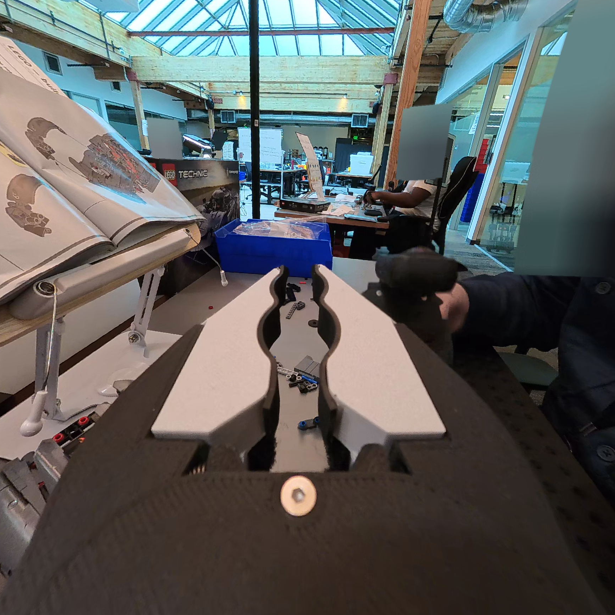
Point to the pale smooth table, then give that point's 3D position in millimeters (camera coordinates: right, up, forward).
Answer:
(189, 308), at (-231, 1, 546)

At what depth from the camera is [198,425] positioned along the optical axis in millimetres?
65

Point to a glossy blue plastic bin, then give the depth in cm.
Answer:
(273, 249), 68.6 cm

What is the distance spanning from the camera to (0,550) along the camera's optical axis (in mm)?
150

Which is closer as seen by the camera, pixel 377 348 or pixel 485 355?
pixel 377 348

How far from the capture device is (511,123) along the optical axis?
136.61 inches

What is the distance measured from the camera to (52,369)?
0.259 meters

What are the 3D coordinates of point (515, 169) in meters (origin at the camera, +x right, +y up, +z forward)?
(2.768, 1.855, 3.817)

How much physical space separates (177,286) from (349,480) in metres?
0.622

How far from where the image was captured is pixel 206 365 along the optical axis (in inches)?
3.12

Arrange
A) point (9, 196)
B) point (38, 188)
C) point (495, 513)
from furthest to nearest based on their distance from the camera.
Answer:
point (38, 188)
point (9, 196)
point (495, 513)

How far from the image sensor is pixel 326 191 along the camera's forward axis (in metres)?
3.067

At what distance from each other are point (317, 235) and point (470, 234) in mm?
4184

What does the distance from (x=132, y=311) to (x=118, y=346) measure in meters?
0.127

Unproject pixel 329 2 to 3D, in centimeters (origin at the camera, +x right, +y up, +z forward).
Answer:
(36.6, 526.2, 472.4)

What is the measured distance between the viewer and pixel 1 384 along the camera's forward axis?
0.347 meters

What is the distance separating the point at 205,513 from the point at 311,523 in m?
0.017

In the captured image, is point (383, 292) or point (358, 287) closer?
point (383, 292)

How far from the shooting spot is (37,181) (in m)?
0.220

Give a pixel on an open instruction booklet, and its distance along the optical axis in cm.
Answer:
[53,179], 24.1 cm

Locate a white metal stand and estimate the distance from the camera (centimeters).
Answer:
(47, 370), 25.5 centimeters
